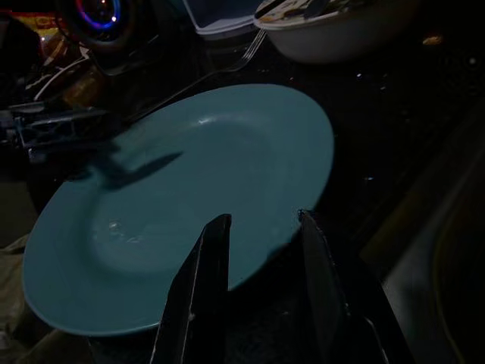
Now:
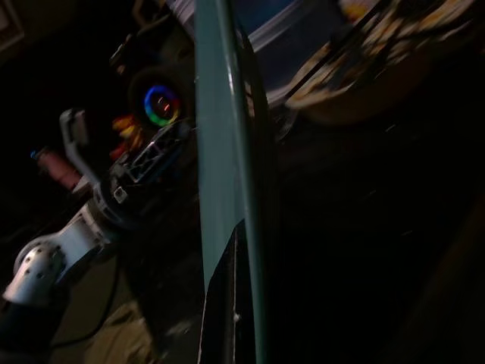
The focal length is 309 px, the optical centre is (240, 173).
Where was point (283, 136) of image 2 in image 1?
[239, 65]
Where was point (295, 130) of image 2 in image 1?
[252, 60]
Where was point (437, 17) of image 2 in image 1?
out of view
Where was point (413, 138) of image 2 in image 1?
[378, 86]
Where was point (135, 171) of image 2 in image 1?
moved
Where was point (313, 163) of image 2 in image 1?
hidden
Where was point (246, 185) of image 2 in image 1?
moved
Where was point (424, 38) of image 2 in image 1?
out of view
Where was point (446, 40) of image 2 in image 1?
out of view
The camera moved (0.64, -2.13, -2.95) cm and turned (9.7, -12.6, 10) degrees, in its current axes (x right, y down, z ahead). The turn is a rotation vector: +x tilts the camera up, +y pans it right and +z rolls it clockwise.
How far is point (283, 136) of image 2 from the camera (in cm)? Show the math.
Same point in image 1: (239, 65)
Lens distortion: small
With the camera's turn undone = (239, 65) rotated by (-9.7, 12.6, -10) degrees = (292, 115)
Disparity in y = 115 − 136 = -21 px
Pixels from centre = 115 − 173 = -58 px
Depth = (focal length × move down − pixels from centre × move ahead) / disparity = (309 × (-2.13) − (-58) × (-2.95)) / (-21) = (-658.17 − 171.1) / (-21) = -829.27 / (-21) = 39.5 cm
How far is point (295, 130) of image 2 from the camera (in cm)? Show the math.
Same point in image 1: (252, 60)
Lens distortion: small
With the camera's turn undone = (252, 60) rotated by (-9.7, 12.6, -10) degrees = (304, 108)
Disparity in y = 108 − 130 = -22 px
Pixels from centre = 108 − 173 = -65 px
Depth = (focal length × move down − pixels from centre × move ahead) / disparity = (309 × (-2.13) − (-65) × (-2.95)) / (-22) = (-658.17 − 191.75) / (-22) = -849.92 / (-22) = 38.6 cm
